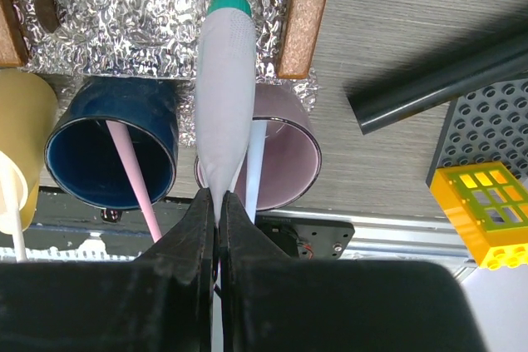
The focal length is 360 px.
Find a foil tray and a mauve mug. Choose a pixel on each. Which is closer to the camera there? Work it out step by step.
Foil tray: at (145, 3), depth ≈ 20.1 cm
Mauve mug: at (290, 149), depth ≈ 29.2 cm
Depths: 20.1 < 29.2
Closer to the camera: foil tray
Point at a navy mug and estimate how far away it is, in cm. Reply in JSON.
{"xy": [88, 149], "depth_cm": 29.0}
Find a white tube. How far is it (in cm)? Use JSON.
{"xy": [224, 95], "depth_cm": 13.3}
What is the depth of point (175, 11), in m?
0.20
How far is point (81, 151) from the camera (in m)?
0.28
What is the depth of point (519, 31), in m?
0.27
